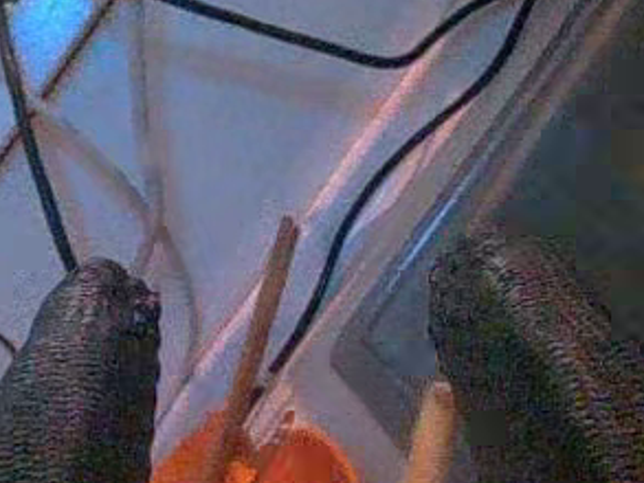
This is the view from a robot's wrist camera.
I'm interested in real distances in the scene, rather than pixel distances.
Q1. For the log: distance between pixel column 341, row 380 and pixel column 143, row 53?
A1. ~20.0 centimetres

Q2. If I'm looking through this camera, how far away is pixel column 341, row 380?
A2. ~42.4 centimetres

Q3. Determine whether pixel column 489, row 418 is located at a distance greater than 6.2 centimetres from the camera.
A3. yep

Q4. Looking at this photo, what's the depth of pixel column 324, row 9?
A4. ~48.6 centimetres

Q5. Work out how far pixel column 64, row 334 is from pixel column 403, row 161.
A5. ~42.8 centimetres

